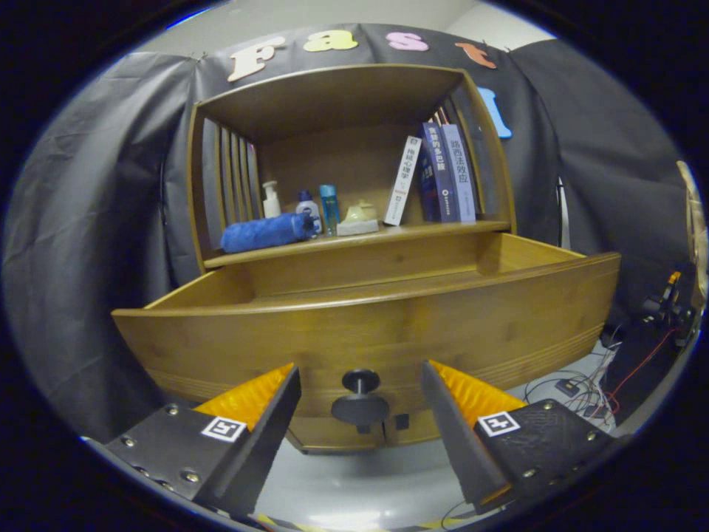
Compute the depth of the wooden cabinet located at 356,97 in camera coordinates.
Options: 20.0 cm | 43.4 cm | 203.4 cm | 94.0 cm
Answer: 43.4 cm
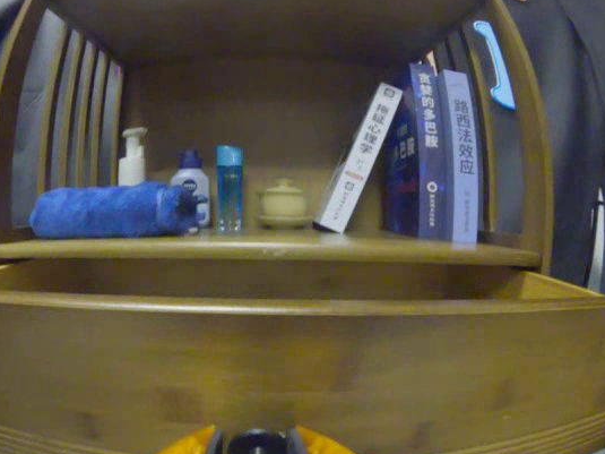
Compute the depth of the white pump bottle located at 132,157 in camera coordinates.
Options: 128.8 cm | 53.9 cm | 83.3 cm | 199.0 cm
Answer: 53.9 cm
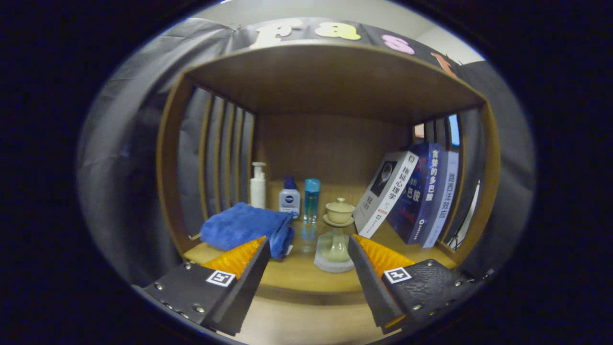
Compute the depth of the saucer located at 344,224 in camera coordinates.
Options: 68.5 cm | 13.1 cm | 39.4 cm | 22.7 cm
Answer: 39.4 cm
